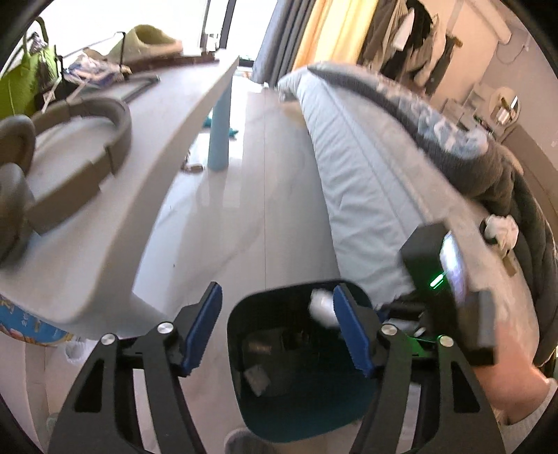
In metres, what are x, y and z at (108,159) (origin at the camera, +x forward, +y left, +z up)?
(0.109, 0.117, 0.050)

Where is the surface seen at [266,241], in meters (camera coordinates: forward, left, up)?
(0.665, 0.034, -0.031)

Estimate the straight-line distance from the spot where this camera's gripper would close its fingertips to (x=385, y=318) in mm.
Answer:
139

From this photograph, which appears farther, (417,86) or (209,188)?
(417,86)

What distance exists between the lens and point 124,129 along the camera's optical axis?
12.1cm

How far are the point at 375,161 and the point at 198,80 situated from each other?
354mm

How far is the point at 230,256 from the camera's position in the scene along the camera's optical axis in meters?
0.608

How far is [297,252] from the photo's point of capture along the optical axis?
2.195 ft

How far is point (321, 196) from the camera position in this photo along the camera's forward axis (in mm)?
838

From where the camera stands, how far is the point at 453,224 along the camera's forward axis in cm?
23.5

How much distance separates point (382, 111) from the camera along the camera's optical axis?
0.438m

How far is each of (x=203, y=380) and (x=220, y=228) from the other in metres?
0.444

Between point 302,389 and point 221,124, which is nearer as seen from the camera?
point 302,389

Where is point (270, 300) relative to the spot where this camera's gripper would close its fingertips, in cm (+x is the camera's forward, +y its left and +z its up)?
(15.9, 1.0, -6.2)

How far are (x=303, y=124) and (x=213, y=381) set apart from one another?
51.39 inches

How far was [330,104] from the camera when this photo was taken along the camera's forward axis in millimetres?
591

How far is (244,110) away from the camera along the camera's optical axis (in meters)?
1.129

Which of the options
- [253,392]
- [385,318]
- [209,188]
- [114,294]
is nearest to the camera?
[114,294]

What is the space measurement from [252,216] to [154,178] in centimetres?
56.3

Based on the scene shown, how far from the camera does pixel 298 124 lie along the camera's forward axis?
115.7 cm

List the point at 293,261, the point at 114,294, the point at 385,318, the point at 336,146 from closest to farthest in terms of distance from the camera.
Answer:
1. the point at 114,294
2. the point at 385,318
3. the point at 336,146
4. the point at 293,261

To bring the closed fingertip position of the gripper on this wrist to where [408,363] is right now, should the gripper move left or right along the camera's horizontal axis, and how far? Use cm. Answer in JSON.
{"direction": "right", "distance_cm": 4.6}

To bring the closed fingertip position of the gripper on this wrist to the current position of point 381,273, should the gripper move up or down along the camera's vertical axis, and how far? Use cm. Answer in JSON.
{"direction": "down", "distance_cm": 3.2}

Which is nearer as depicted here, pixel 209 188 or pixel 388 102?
pixel 388 102

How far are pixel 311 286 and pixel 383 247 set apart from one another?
0.133 metres

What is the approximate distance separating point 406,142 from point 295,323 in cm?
49.7

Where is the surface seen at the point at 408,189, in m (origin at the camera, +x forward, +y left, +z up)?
(0.290, -0.209, 0.067)
